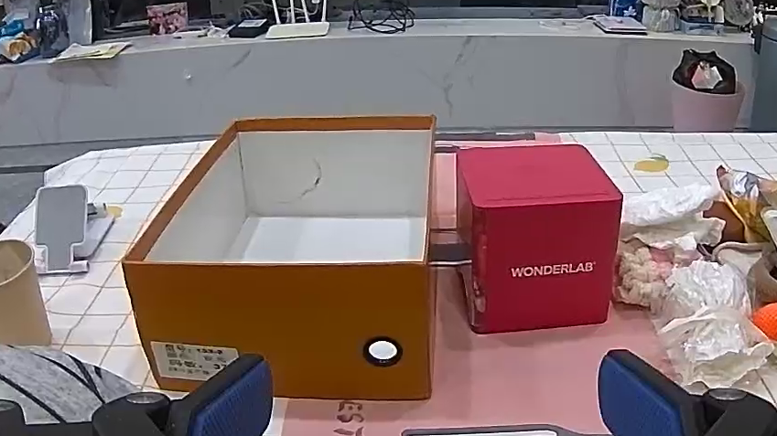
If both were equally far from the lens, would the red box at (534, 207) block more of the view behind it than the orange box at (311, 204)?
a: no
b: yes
a
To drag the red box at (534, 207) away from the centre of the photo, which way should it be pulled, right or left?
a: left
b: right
b
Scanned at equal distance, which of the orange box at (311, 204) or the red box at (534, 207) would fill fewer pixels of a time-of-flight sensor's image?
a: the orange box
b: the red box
b
